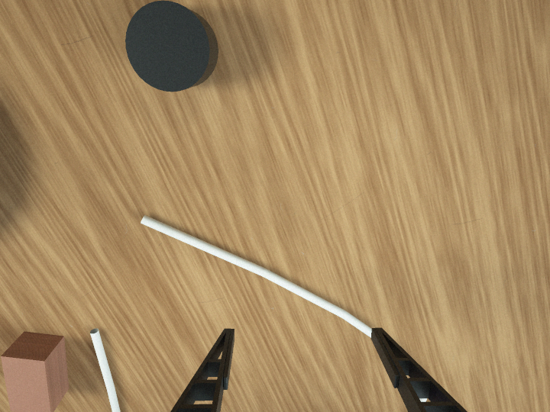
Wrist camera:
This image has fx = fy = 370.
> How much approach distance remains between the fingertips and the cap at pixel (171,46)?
Depth-wise, along the approach, the cap at pixel (171,46) lies in front of the fingers by 0.9 cm.
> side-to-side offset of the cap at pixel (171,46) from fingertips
To be in line with the cap at pixel (171,46), the fingertips should slide 5.6 cm to the left.
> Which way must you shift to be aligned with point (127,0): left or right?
To reach point (127,0), the hand has to go left.
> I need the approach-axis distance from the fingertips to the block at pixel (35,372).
For the fingertips to be even with the block at pixel (35,372), the arm must advance 4.1 cm.
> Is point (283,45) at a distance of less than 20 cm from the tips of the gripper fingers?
yes
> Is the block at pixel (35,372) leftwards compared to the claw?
yes
